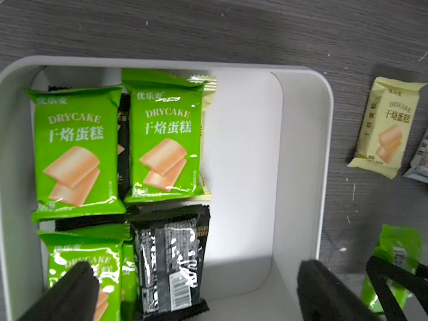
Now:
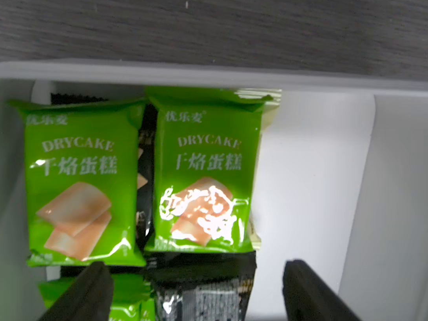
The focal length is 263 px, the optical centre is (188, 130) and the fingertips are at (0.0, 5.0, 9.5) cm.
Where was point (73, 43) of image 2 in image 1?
[63, 50]
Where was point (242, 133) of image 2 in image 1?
[189, 106]
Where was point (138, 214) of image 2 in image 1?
[118, 176]
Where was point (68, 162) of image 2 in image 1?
[66, 131]
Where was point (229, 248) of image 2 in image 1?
[187, 193]
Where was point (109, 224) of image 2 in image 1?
[98, 178]
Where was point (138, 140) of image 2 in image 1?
[117, 117]
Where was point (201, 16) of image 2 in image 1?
[157, 30]
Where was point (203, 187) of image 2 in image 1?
[165, 146]
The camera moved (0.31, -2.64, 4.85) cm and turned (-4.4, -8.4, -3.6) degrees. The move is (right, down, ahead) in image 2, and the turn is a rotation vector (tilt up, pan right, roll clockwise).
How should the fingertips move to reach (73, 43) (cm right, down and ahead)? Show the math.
In image 1: (63, 50)
Lens distortion: small
Without the rotation = (63, 50) rotated by (4.4, 8.4, 3.6) degrees = (110, 26)
Parallax in x = 110 - 73 = 37 px
Pixels from centre = 110 - 188 = -78 px
Depth = (focal length × move right - pixels from centre × move ahead) / parallax = (263 × 0.31 - (-78) × 4.85) / 37 = (81.53 - (-378.3)) / 37 = 459.83 / 37 = 12.4 cm
Right of the camera ≈ -5.4 cm
Down from the camera ≈ -3.9 cm
From the fingertips = (right, down, depth) - fingertips = (-5.4, -3.9, 12.4) - (0.0, 5.0, 9.5) = (-5.4, -8.9, 2.9) cm
If I closed now, would that point be between the fingertips? no
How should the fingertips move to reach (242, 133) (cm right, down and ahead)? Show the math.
In image 1: (189, 106)
Lens distortion: small
Without the rotation = (189, 106) rotated by (4.4, 8.4, 3.6) degrees = (230, 86)
Parallax in y = 86 - 133 = -47 px
Pixels from centre = 86 - 130 = -44 px
Depth = (focal length × move down - pixels from centre × move ahead) / parallax = (263 × (-2.64) - (-44) × 4.85) / (-47) = (-694.32 - (-213.4)) / (-47) = -480.92 / (-47) = 10.2 cm
Right of the camera = (x - centre x) × depth / focal length = (242 - 188) × 10.2 / 263 = 2.1 cm
Down from the camera = (y - centre y) × depth / focal length = (133 - 130) × 10.2 / 263 = 0.1 cm
From the fingertips = (right, down, depth) - fingertips = (2.1, 0.1, 10.2) - (0.0, 5.0, 9.5) = (2.1, -4.9, 0.7) cm
If I closed now, would that point be between the fingertips? no
